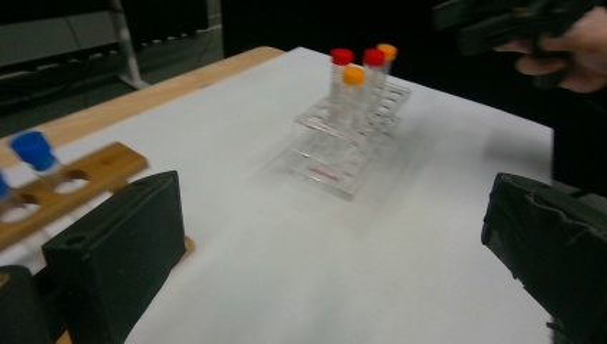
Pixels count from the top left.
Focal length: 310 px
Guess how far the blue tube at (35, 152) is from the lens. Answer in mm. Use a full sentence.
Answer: Relative to the camera, the blue tube at (35, 152) sits at a depth of 171 mm.
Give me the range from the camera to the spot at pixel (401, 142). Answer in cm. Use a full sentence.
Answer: The spot at pixel (401, 142) lies at roughly 43.1 cm from the camera.
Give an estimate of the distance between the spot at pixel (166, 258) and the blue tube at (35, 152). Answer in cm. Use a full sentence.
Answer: Going straight from the spot at pixel (166, 258) to the blue tube at (35, 152) covers 14.8 cm.
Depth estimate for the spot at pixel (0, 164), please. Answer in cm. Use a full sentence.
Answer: In this image, the depth of the spot at pixel (0, 164) is roughly 35.1 cm.
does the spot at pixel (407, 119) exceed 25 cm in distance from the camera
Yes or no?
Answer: yes
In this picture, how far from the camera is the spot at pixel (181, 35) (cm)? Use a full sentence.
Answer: The spot at pixel (181, 35) sits 235.5 cm from the camera.
